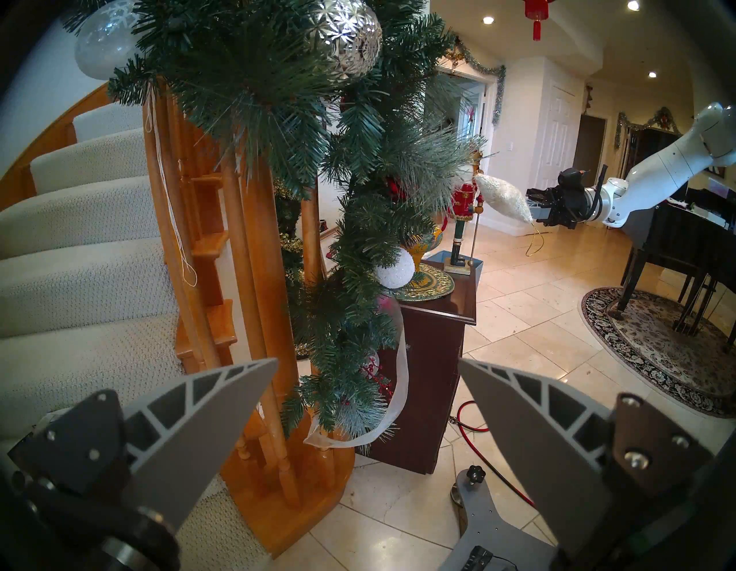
the point at (217, 345) camera distance: 0.705 m
Distance (the point at (335, 556), the point at (217, 345)): 0.711 m
the point at (372, 491) minus the point at (427, 552) depth: 0.182 m
farther from lens, the point at (335, 556) or the point at (551, 118): the point at (551, 118)
